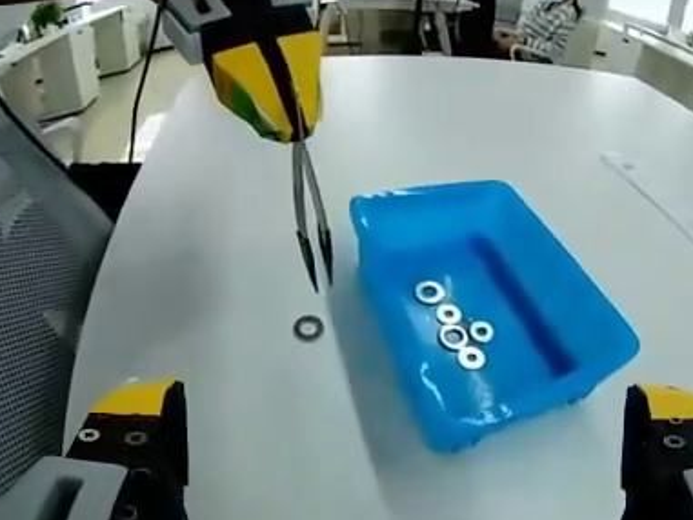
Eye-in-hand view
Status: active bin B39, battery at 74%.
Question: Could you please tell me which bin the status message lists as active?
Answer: Bin B39.

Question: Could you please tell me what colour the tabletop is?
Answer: The tabletop is white.

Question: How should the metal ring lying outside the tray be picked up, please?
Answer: Gently grip the ring by its rim with the tweezer tips, keeping it steady as you lift it from the table.

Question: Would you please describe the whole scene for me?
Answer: A robot gripper holding tweezer-like tips hangs over a table in what looks like an office. A tray with several metal rings in it sits on the table, and another ring lies beside it. A mesh chair is at the left, and a person in a striped top is sitting in the background.

Question: Let me check the distance from pixel <433, 197> to the washer near <310, 328>.
Answer: 12.5 centimetres

Question: Please compute the straight-line distance between pixel <139, 0> and the container near <555, 320>.
Answer: 477.8 centimetres

Question: Give me the range from the camera to the washer near <310, 328>.
Answer: 24.3 centimetres

